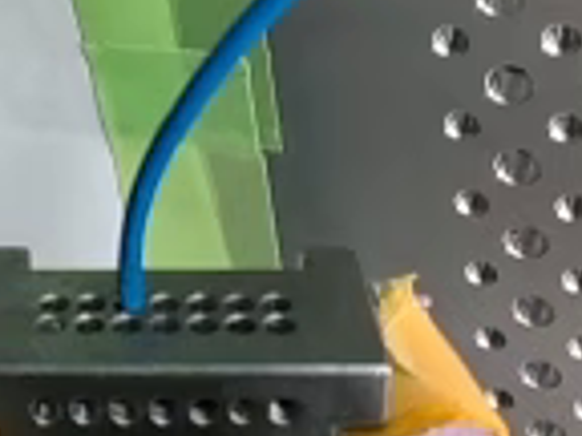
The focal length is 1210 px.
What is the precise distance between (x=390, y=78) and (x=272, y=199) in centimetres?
4.7

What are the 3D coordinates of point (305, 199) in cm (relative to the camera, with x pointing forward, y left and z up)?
(27.6, -0.3, 0.4)

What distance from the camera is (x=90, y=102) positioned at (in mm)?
277

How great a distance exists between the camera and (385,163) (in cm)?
26.2

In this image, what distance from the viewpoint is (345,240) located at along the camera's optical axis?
0.281 meters

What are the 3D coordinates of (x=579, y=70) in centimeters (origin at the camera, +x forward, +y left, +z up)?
(23.4, -5.3, 2.8)

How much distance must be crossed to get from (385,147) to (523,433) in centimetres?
8.8

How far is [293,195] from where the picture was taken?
27.7 cm

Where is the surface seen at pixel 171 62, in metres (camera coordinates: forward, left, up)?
(0.261, 0.026, 0.034)

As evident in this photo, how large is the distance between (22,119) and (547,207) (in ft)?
0.405

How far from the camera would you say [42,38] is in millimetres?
270

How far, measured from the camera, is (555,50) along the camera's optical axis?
0.767 feet

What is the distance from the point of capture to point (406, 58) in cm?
24.4

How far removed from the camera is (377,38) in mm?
242

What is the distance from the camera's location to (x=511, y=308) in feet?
0.918
